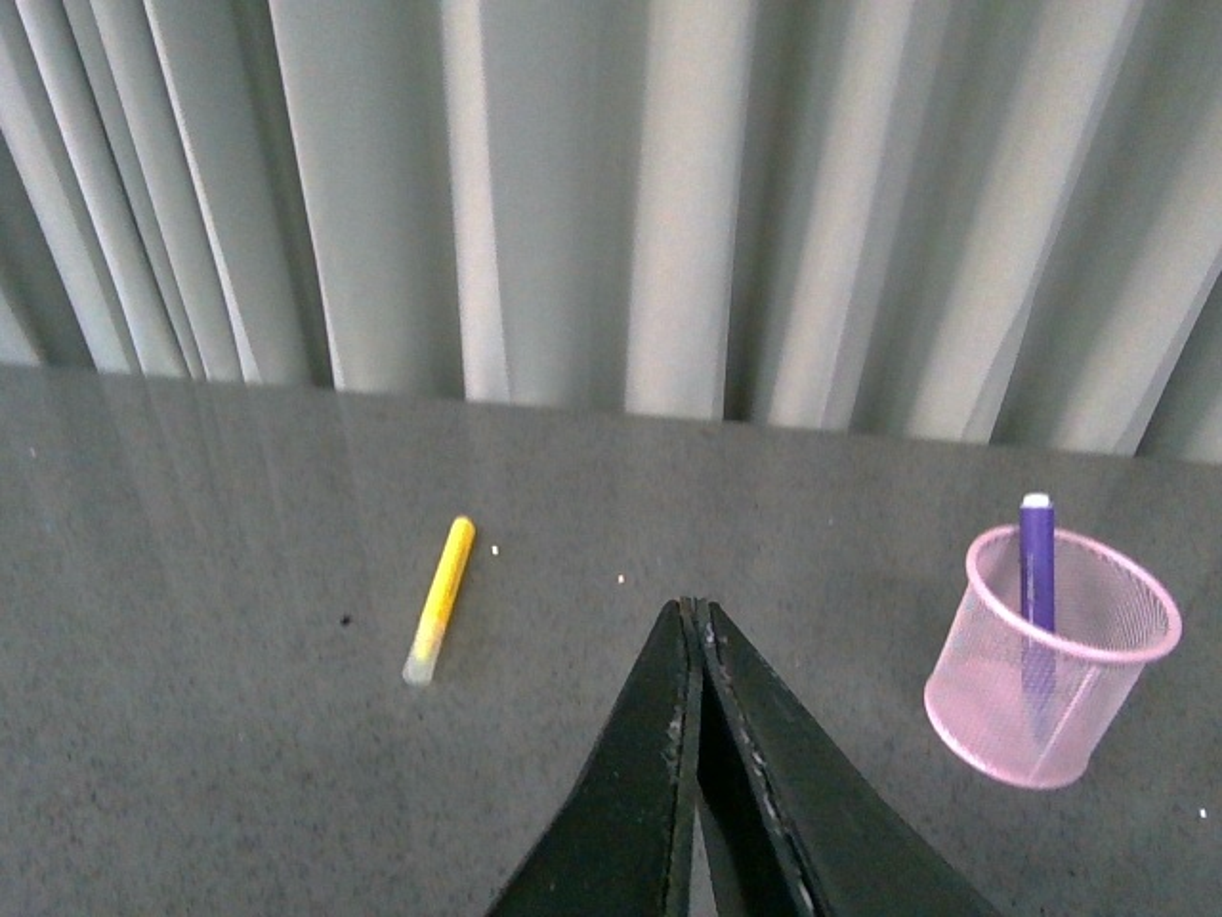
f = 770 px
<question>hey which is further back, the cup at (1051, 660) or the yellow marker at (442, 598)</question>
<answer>The yellow marker.</answer>
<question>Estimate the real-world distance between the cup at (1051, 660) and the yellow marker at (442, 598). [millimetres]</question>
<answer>311 millimetres.</answer>
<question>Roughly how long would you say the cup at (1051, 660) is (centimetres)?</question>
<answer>12.6 centimetres.</answer>
